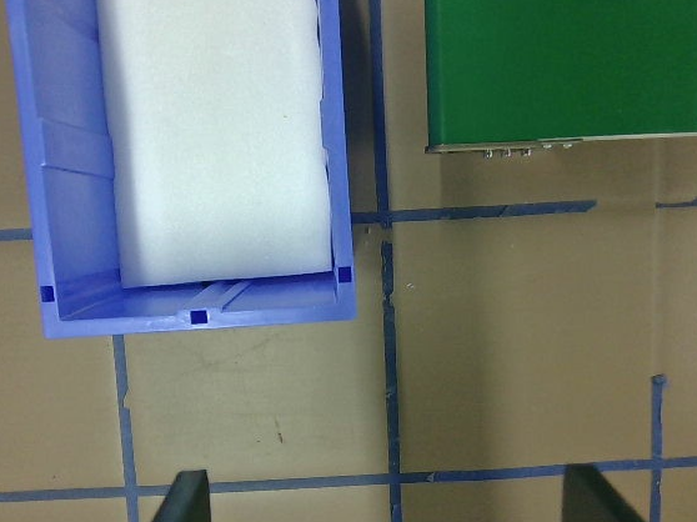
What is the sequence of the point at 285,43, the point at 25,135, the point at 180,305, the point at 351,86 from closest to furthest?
the point at 25,135
the point at 180,305
the point at 285,43
the point at 351,86

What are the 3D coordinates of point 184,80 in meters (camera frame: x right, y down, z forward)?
(-0.129, -0.142, 0.455)

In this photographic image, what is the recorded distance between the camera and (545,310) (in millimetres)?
512

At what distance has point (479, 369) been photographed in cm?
51.6

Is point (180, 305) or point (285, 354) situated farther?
point (285, 354)

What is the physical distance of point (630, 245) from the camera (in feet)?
1.666

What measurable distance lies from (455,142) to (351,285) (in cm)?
14.0

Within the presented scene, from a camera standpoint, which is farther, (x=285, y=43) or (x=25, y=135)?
(x=285, y=43)

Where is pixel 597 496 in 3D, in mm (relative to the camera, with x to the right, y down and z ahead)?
(53, 50, 123)

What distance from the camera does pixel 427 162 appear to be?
19.61 inches

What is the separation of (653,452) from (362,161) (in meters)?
0.372

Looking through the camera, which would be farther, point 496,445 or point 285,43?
point 496,445

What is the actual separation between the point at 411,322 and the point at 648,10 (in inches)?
11.73

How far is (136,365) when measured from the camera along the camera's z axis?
511 mm

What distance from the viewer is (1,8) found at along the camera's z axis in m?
0.481

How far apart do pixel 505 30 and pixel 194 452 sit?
0.435 m

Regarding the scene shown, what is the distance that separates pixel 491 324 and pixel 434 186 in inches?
5.18

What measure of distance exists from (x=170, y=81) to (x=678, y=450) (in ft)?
1.787

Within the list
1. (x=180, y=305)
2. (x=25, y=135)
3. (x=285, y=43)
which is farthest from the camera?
(x=285, y=43)

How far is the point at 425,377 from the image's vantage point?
0.516 metres

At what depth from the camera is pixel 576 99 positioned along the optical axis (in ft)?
1.398

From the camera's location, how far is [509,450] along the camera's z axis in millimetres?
523

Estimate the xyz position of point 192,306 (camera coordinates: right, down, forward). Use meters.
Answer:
(-0.101, 0.030, 0.375)
